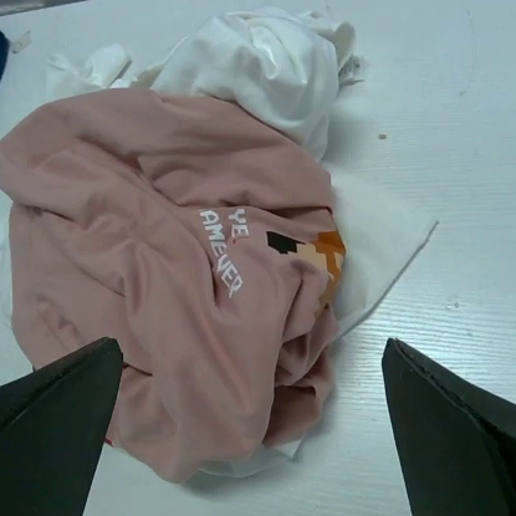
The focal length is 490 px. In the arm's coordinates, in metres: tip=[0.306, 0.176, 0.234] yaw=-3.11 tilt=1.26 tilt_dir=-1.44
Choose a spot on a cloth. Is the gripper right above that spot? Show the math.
Cloth: at (173, 229)
Spot straight below the gripper: (353, 425)
Error right in the picture ≈ -0.115 m
Error up in the picture ≈ 0.136 m
Picture right, in the arm's axes = (cos(yaw), sin(yaw)) = (cos(-3.11), sin(-3.11)) = (-1.000, -0.032)
Picture up, in the arm's axes = (-sin(yaw), cos(yaw)) = (0.032, -1.000)
Move = error right * picture right + error up * picture up = -0.115 * (-1.000, -0.032) + 0.136 * (0.032, -1.000) = (0.119, -0.132) m
New position = tip + move = (0.306, 0.176) + (0.119, -0.132) = (0.425, 0.044) m
Length of the move = sqrt(0.119^2 + (-0.132)^2) = 0.178 m
Lined up (within 0.02 m)? 0.178 >= 0.02, so no
